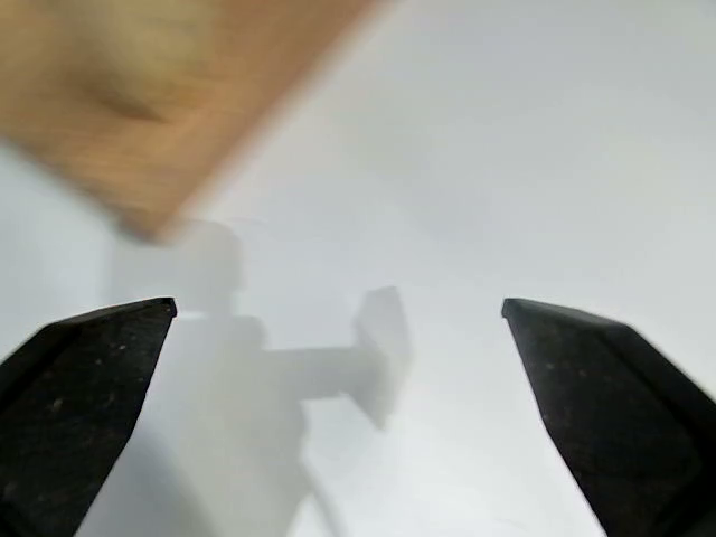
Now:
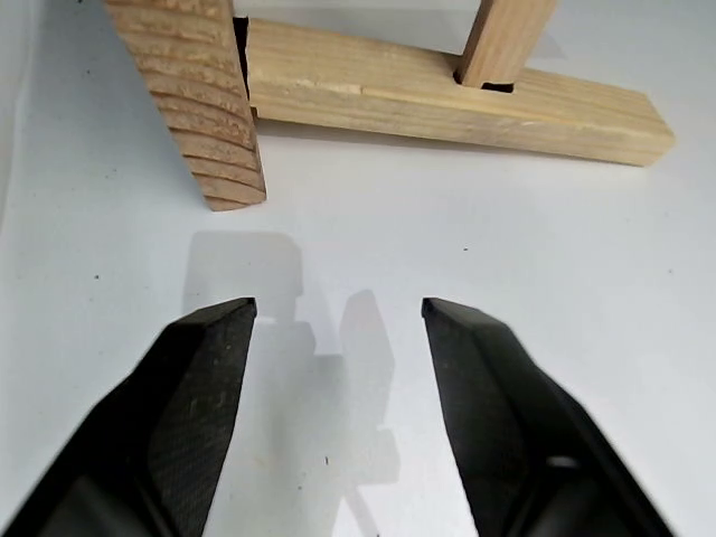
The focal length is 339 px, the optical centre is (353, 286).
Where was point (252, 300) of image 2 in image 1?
on the gripper
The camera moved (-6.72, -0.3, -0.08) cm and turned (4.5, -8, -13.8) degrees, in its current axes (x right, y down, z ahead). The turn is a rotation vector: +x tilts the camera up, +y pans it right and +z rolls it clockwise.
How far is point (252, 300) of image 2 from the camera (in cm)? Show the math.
Match in image 1: it moves with the camera, so can't triangulate
Estimated depth ~ 9.9 cm
